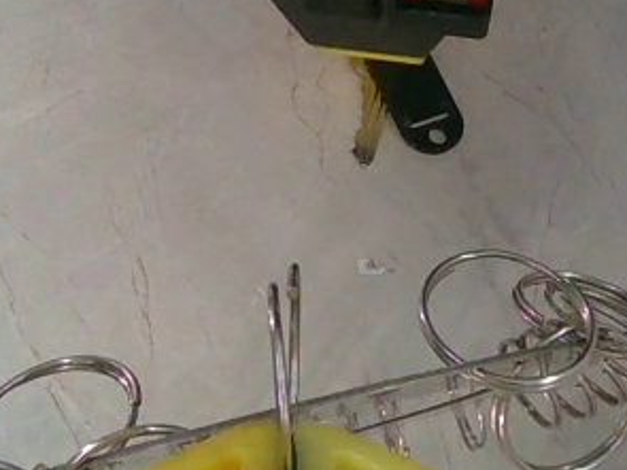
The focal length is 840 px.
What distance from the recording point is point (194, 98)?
28.0 centimetres

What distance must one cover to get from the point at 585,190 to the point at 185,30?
0.15m

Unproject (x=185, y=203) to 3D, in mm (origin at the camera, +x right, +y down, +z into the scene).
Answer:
(-41, -11, 268)

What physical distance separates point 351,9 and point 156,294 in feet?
0.37

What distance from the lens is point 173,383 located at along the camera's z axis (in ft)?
0.82

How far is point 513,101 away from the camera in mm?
288

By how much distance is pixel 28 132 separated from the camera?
273 mm

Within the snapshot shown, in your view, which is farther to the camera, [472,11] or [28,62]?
[28,62]

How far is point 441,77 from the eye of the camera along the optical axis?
27.9 centimetres

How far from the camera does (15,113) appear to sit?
0.900 feet

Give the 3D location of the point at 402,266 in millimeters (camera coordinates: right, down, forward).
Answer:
(28, 9, 265)

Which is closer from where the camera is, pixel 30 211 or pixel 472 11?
pixel 472 11

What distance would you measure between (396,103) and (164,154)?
7.9 cm

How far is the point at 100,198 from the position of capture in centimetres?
26.6

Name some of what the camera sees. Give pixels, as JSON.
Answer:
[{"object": "keyring", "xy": [551, 358]}]

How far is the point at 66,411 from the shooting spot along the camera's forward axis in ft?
0.80

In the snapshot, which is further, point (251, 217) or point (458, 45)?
point (458, 45)

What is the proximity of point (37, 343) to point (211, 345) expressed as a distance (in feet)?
0.17
